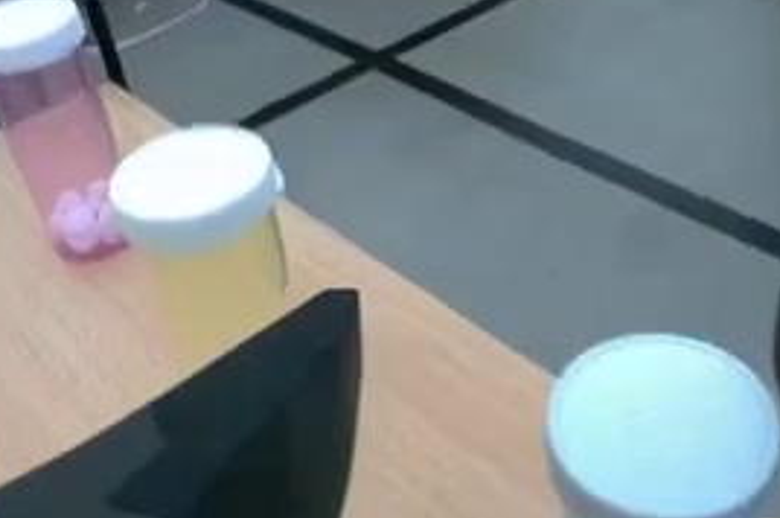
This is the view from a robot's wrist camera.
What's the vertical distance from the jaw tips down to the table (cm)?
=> 6.8 cm
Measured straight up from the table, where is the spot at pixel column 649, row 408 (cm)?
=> 6.2 cm
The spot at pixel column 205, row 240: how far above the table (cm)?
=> 5.6 cm
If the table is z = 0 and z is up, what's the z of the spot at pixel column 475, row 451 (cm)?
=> 0.0 cm
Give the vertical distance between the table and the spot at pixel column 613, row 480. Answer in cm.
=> 6.1 cm
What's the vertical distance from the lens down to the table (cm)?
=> 14.3 cm
